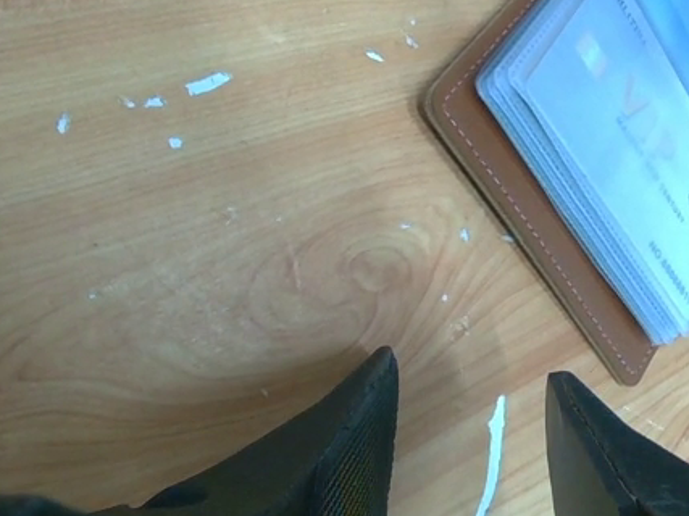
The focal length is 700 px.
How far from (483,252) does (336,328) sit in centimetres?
4.4

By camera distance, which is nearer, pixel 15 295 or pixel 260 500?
pixel 260 500

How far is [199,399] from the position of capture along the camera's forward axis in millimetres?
135

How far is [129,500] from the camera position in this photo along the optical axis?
129mm

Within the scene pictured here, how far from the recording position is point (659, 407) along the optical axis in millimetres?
198

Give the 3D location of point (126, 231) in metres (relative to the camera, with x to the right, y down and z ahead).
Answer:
(-0.037, -0.004, 0.131)

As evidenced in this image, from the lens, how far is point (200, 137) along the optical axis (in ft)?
0.455

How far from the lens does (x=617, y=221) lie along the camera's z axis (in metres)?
0.173

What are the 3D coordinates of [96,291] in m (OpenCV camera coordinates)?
(-0.041, 0.006, 0.128)

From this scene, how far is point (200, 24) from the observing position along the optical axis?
0.140 meters

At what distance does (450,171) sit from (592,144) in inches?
1.48

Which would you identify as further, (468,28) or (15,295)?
(468,28)

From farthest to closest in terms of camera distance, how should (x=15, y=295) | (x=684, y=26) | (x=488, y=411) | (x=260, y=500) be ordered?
(x=684, y=26) > (x=488, y=411) > (x=15, y=295) > (x=260, y=500)

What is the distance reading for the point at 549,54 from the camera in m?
0.164

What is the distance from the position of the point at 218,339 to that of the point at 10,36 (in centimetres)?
6.0

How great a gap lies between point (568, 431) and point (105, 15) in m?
0.106

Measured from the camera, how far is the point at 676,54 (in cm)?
19.1

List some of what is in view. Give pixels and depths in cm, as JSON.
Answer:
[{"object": "holder", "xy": [513, 179], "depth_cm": 16.7}, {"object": "small white scrap", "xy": [494, 461], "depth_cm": 16.7}]
